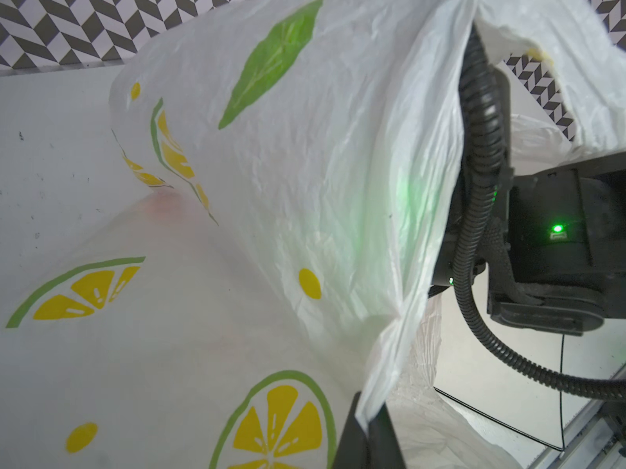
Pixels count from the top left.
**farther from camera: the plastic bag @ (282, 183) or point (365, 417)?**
plastic bag @ (282, 183)

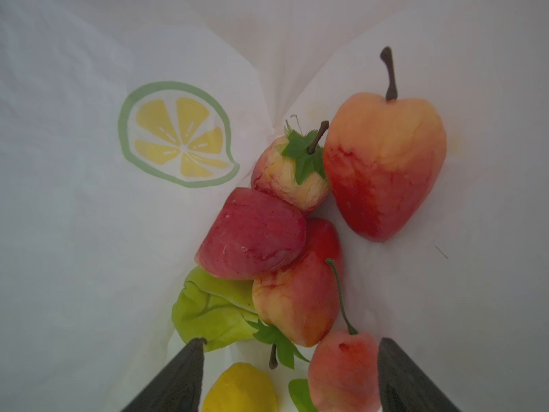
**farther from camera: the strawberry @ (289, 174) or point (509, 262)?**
strawberry @ (289, 174)

